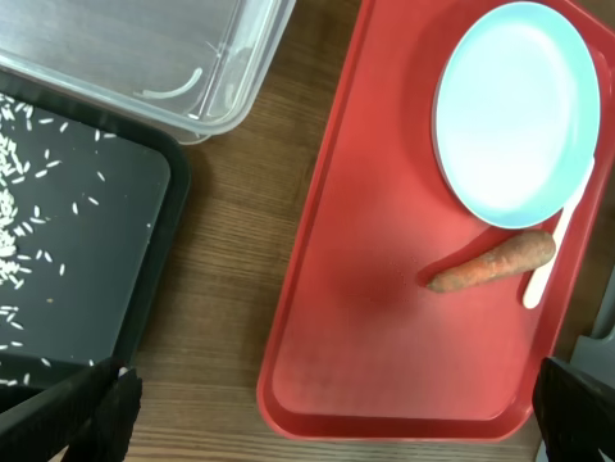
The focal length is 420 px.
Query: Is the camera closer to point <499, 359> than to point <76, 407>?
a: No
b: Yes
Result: a
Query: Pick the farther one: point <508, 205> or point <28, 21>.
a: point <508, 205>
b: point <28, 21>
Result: a
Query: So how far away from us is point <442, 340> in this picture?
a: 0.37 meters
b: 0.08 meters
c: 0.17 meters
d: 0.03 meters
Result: a
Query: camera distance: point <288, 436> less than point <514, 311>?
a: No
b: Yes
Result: b
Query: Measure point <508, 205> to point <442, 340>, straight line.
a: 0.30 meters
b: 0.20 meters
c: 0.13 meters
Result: c
